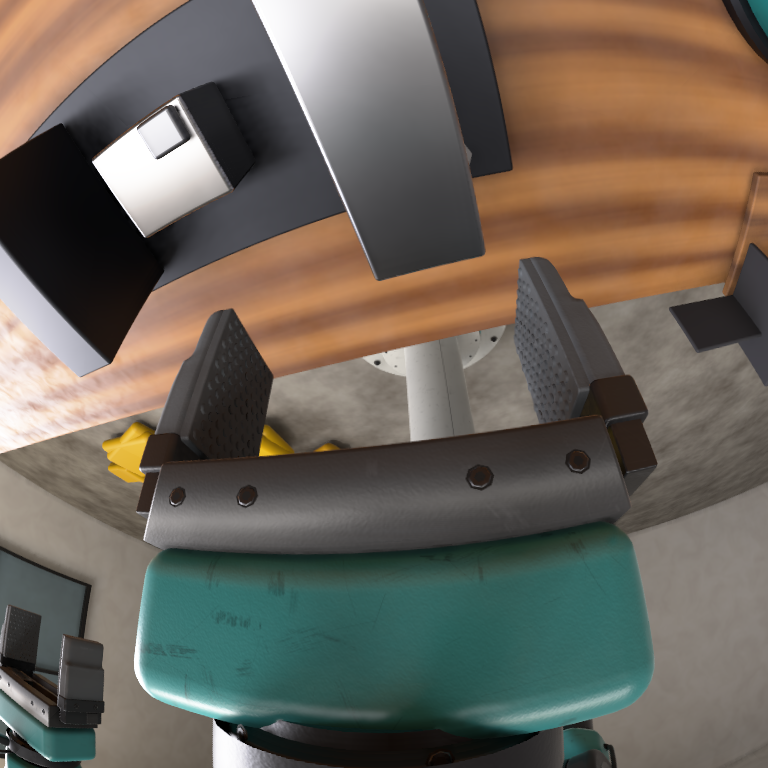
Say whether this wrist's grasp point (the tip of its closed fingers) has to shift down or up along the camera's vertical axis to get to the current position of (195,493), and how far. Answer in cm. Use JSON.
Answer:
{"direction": "down", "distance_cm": 4.4}

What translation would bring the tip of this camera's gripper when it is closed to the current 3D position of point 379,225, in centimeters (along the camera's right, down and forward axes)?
(0.0, -2.8, -1.7)

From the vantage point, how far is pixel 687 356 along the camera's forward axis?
1.432 meters

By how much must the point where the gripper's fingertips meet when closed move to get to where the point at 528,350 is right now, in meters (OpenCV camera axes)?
(0.048, 0.010, -0.013)

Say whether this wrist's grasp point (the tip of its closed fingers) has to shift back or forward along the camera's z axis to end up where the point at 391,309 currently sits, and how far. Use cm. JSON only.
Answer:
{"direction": "forward", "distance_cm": 13.7}

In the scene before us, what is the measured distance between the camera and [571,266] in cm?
23.4

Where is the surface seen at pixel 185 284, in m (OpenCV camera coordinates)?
(-0.141, -0.070, 0.239)

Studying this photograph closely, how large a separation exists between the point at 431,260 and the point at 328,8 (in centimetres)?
8.6

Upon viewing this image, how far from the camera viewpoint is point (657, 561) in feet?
12.723

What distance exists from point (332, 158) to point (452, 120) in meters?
0.035

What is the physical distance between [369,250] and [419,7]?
0.077 meters

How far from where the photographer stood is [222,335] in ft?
0.372

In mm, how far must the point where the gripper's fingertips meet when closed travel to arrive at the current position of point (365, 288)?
129

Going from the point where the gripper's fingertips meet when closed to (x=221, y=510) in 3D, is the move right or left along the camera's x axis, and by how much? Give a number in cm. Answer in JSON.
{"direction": "left", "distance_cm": 3.0}

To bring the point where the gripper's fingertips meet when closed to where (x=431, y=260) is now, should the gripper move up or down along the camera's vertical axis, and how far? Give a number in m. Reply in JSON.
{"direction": "up", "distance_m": 0.020}

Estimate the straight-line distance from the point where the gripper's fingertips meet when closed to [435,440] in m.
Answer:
0.070

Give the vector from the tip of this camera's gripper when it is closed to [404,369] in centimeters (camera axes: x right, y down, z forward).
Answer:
(7.0, -2.7, 113.9)

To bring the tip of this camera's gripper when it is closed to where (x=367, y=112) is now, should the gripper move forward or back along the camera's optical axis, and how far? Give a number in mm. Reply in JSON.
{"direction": "back", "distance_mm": 46}

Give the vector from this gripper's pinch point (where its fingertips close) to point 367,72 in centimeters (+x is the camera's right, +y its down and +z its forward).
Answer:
(-0.3, -5.8, -5.5)

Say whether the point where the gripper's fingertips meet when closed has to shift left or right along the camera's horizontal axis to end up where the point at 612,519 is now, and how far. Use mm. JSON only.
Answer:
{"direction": "right", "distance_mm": 41}
